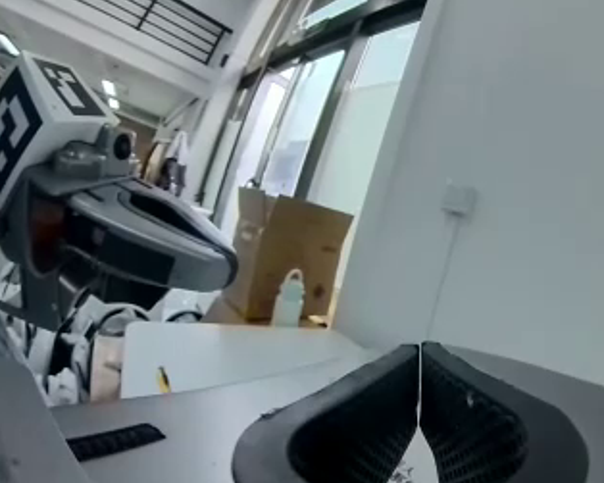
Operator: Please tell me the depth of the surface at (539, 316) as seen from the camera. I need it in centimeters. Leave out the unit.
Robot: 49.7
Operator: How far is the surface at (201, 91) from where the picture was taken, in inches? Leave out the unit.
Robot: 185.3
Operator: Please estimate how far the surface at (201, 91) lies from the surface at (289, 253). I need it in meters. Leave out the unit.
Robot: 4.742
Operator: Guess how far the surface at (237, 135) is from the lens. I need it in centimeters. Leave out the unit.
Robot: 323.1
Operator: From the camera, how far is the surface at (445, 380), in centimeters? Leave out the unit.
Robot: 9.1
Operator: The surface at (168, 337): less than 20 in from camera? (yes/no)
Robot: no
